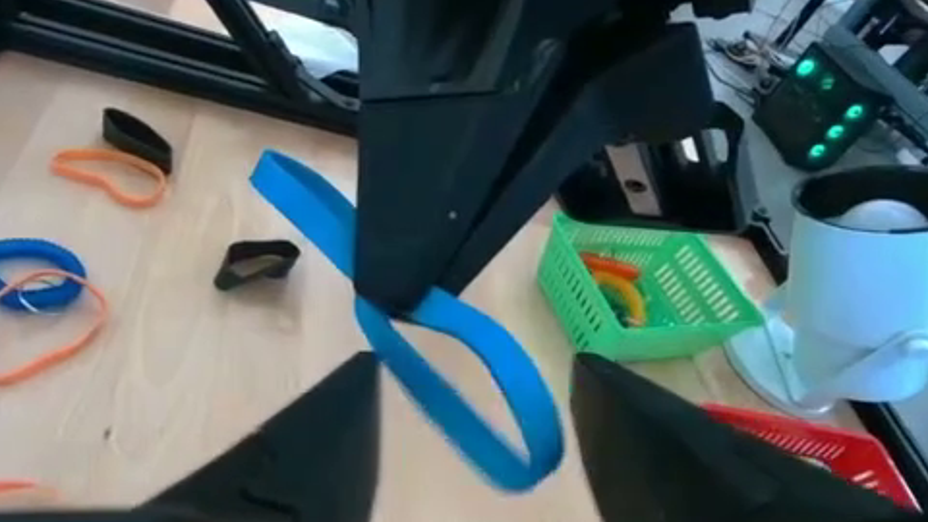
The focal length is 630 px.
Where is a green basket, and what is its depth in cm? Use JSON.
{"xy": [689, 292], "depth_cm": 52.4}
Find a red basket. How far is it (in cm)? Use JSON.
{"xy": [847, 451], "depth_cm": 42.6}
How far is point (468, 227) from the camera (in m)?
0.10
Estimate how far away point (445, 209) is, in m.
0.10
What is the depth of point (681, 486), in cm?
7.2
